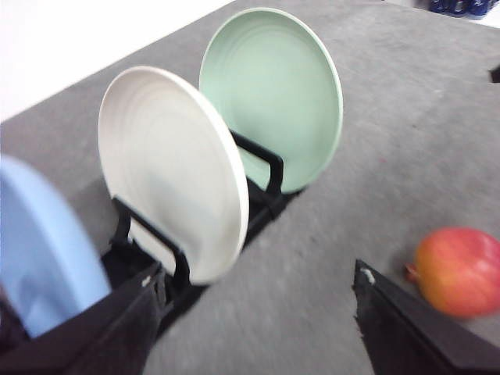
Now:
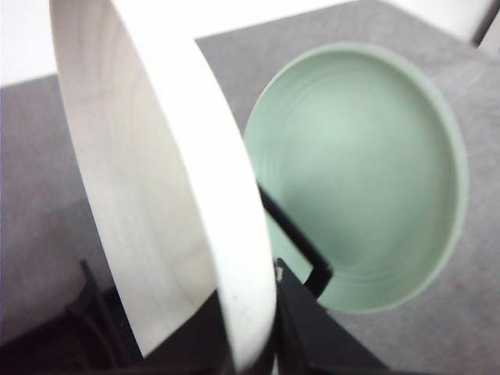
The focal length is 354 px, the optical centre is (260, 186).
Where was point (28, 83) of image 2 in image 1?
[18, 118]
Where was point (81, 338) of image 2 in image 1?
[130, 256]
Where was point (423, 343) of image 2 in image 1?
[363, 199]
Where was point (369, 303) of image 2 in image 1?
[313, 173]
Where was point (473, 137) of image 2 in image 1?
[377, 63]
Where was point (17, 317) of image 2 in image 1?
hidden
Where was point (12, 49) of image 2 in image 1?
out of view
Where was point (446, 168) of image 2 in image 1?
[328, 67]
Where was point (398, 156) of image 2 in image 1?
[302, 72]
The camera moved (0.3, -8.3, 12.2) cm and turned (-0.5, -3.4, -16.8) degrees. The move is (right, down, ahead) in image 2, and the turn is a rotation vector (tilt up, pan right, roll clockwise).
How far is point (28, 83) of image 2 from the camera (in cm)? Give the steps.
Match in image 1: (18, 118)
Lens distortion: small
Without the rotation = (18, 118) rotated by (0.5, 3.4, 16.8) degrees = (76, 55)
Disparity in x = 76 − 28 = 48 px
Pixels from centre = 76 − 260 = -184 px
Depth = (focal length × move right − pixels from centre × move ahead) / disparity = (354 × 0.3 − (-184) × 12.2) / 48 = (106.2 − (-2244.8)) / 48 = 2351 / 48 = 49.0 cm
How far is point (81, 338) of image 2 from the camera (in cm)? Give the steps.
Match in image 1: (130, 256)
Lens distortion: small
Without the rotation = (130, 256) rotated by (0.5, 3.4, 16.8) degrees = (139, 215)
Disparity in y = 215 − 338 = -123 px
Pixels from centre = 215 − 186 = 29 px
Depth = (focal length × move down − pixels from centre × move ahead) / disparity = (354 × (-8.3) − 29 × 12.2) / (-123) = (-2938.2 − 353.8) / (-123) = -3292 / (-123) = 26.8 cm
